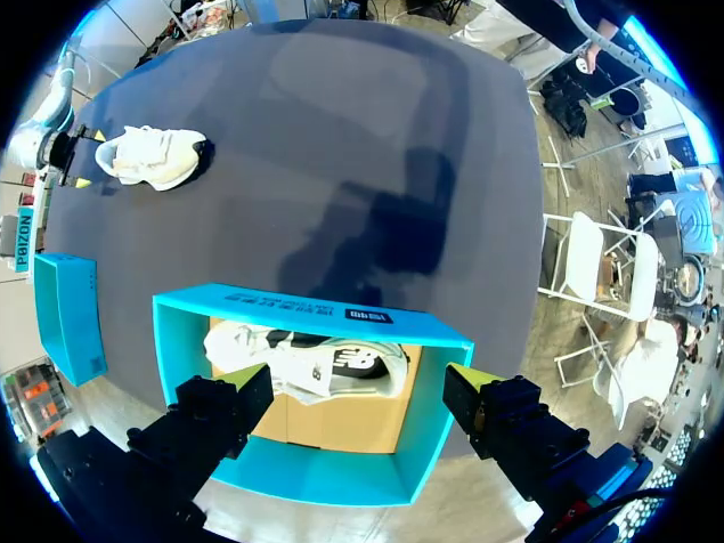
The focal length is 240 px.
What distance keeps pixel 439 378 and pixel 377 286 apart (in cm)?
16.1

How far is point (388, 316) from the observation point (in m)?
0.305

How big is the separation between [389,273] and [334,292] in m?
0.087

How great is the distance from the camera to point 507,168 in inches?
14.58

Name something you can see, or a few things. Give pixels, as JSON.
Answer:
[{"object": "shoebox", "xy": [306, 308]}]

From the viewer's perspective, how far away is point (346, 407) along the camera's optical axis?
0.364m

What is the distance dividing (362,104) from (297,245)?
0.270 m

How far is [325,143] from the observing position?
1.137 feet

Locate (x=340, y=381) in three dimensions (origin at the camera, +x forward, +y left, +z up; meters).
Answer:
(0.297, 0.029, -0.146)

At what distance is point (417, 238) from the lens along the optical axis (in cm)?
36.4

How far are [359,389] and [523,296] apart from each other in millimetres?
345

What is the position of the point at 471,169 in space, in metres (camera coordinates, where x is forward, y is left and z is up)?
(0.365, -0.192, 0.179)

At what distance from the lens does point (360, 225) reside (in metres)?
0.357

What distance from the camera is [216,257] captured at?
1.126ft

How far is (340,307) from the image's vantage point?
0.325m

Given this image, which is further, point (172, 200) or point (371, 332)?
point (172, 200)

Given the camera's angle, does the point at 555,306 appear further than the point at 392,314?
Yes

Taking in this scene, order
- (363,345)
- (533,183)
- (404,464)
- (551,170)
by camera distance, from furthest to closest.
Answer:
(551,170)
(533,183)
(404,464)
(363,345)
